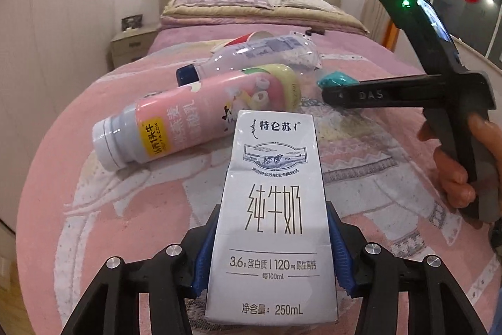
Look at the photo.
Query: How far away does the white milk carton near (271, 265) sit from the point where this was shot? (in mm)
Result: around 82 mm
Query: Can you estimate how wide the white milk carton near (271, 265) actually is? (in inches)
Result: around 2.0 in
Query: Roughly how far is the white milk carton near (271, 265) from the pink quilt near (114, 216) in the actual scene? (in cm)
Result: around 12.1 cm
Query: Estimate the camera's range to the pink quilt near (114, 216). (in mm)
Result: around 119 mm
